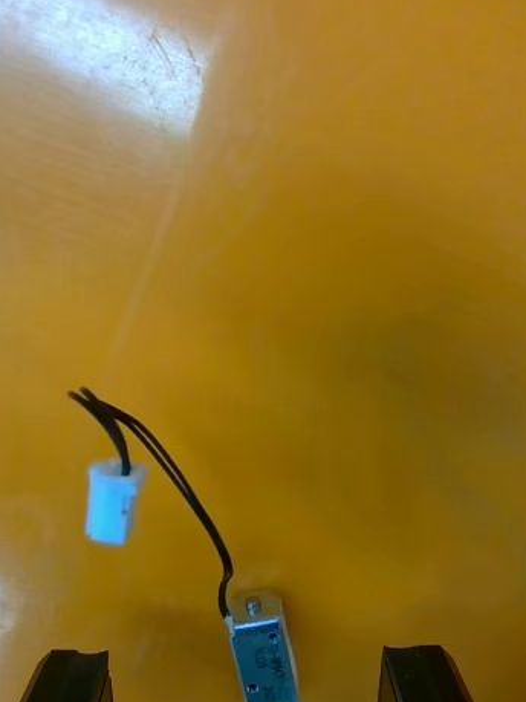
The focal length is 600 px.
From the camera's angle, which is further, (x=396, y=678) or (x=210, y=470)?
(x=210, y=470)

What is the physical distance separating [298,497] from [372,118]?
0.07m

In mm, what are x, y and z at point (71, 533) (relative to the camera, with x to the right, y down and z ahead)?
(-38, 36, 116)

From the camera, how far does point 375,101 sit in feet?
0.34

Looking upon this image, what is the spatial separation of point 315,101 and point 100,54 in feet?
0.12

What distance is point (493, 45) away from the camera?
10.2 centimetres

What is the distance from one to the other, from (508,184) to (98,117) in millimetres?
71

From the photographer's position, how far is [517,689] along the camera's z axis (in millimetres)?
127

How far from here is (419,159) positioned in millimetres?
105

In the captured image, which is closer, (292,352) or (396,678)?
(396,678)

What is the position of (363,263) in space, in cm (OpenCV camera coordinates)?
(1.8, -1.5, 10.8)

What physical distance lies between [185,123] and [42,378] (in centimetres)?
5.2

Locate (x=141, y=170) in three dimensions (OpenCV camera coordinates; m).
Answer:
(-0.021, -0.031, 0.104)

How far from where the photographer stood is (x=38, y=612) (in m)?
0.12

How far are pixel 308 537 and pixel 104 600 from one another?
0.04 meters

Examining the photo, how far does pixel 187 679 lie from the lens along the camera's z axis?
0.404 ft

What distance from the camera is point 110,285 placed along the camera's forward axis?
0.11 m

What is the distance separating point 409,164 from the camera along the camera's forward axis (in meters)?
0.10

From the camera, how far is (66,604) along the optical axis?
11.9 cm
